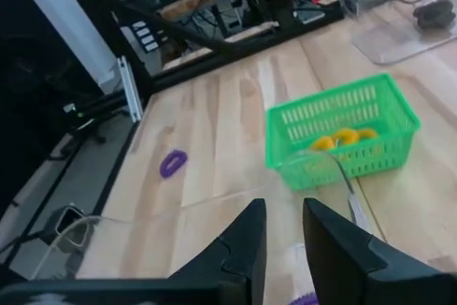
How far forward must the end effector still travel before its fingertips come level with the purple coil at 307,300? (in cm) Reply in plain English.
The purple coil at 307,300 lies ahead of the gripper tips, along the gripper axis, by 10.3 centimeters.
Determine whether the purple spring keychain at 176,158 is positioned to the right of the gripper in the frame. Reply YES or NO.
NO
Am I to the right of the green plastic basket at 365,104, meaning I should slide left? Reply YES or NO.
NO
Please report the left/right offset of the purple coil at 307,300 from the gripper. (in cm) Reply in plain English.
Lining my fingers up with the purple coil at 307,300 takes a sideways move of 2.8 centimeters to the right.
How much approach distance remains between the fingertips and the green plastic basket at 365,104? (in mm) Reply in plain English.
In the gripper's forward direction, the gap from the tips to the green plastic basket at 365,104 measures 283 millimeters.
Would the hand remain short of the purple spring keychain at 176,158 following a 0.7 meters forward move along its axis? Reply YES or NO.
NO
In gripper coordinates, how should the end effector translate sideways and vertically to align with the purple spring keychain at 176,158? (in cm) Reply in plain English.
The sideways and vertical offset from the gripper's axis to the purple spring keychain at 176,158 is 14.9 centimeters to the left and 11.1 centimeters down.
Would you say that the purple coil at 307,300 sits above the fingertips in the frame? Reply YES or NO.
NO.
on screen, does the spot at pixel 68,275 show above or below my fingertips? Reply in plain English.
In the photo, the spot at pixel 68,275 is below the fingertips.
